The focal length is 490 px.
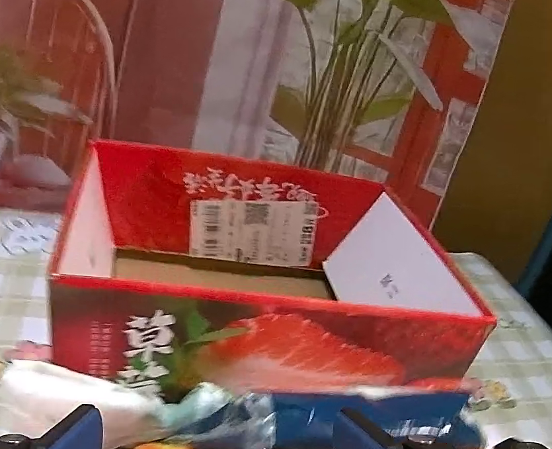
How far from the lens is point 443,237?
0.759 metres

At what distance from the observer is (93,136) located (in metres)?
0.588

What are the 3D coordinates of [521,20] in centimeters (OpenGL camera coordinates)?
(36.9, 31.2, -61.8)

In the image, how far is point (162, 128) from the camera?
1.974ft

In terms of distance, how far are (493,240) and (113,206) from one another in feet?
2.061

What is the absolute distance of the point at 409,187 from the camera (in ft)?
2.279

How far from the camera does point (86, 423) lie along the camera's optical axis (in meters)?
0.106

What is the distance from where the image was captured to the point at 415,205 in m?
0.708

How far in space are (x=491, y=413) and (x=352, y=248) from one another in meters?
0.216

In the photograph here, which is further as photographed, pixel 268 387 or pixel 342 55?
pixel 342 55

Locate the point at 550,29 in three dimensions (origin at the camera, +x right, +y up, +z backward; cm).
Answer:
(43.0, 31.3, -63.1)

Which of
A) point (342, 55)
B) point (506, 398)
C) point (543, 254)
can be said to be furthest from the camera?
point (543, 254)

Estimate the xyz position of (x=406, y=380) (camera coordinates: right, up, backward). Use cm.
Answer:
(9.0, -10.2, -30.9)

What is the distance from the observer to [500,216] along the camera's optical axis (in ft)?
2.503

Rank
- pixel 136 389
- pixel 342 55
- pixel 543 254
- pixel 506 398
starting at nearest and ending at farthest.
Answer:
pixel 136 389
pixel 506 398
pixel 342 55
pixel 543 254

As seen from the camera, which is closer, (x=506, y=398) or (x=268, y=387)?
(x=268, y=387)

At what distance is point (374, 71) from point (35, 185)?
0.470m

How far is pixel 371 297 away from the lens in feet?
1.405

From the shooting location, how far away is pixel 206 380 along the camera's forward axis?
272 mm

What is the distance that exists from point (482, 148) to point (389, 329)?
1.714ft

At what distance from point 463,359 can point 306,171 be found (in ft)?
0.773

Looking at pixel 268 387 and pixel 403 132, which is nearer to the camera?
pixel 268 387

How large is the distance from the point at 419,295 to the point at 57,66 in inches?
19.02
